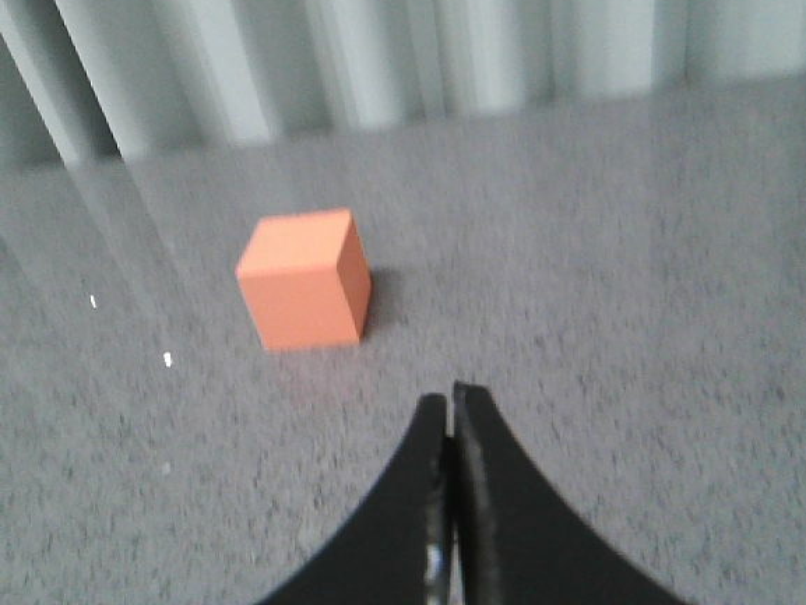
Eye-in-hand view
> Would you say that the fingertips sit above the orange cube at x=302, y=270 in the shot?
No.
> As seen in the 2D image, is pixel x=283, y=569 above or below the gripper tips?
Below.
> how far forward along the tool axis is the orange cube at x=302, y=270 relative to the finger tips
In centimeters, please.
26.8 centimeters.
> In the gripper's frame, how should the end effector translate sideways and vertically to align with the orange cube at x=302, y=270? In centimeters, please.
Left by 8.5 centimeters / down by 7.7 centimeters.
